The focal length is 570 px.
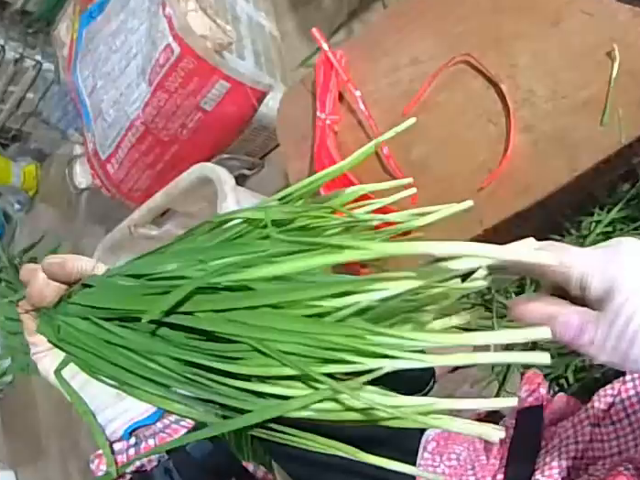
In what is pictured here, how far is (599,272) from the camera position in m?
0.287

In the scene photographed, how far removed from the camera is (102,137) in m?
1.120

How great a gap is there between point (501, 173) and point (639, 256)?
0.330m

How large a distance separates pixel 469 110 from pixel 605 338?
0.426 meters

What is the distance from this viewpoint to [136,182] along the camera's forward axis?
1143 millimetres

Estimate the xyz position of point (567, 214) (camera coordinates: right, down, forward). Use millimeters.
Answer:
(379, -31, 811)

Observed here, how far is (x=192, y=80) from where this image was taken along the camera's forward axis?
0.960 metres

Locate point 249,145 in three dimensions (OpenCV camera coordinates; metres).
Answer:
(-0.157, -0.206, 1.236)

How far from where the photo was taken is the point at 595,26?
22.00 inches

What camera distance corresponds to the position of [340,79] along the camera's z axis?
0.780 m

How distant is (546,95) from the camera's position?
590mm

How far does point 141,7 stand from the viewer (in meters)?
1.067

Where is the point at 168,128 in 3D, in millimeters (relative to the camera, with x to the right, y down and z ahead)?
(-290, -202, 1032)

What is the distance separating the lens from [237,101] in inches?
39.58
